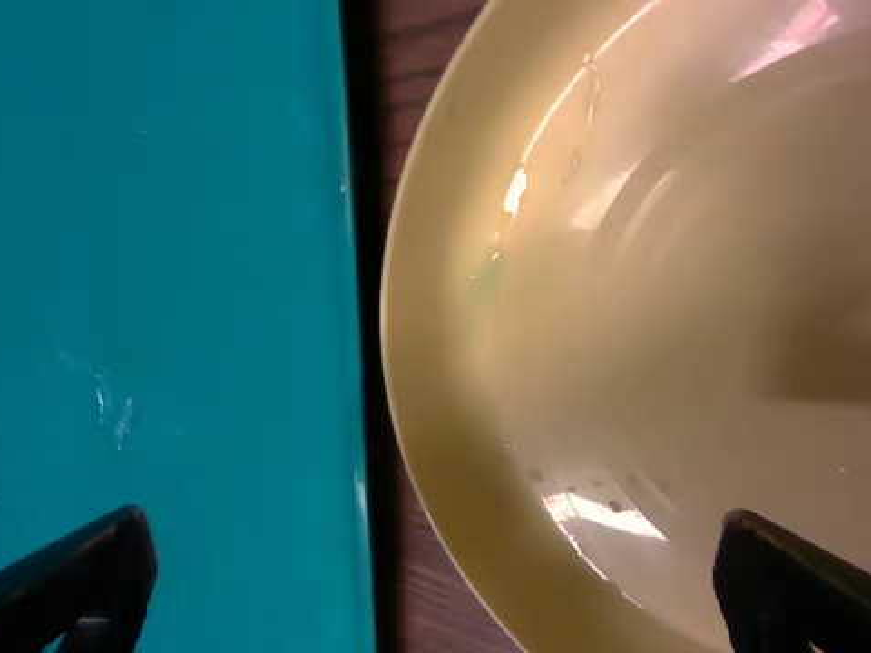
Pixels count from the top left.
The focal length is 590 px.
The sideways correction needed to align the end effector with the plate at (701, 300) is 5 cm right.
Along the camera's viewing axis, the plate at (701, 300) is 12 cm out.
